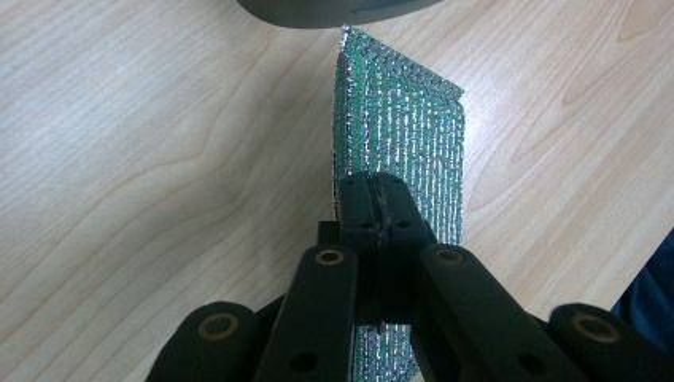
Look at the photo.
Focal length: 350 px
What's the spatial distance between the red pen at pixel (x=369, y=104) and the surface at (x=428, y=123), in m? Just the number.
Red pen not visible.
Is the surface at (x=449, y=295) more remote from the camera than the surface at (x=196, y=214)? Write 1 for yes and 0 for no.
0
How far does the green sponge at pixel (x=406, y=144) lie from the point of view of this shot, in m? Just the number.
0.144
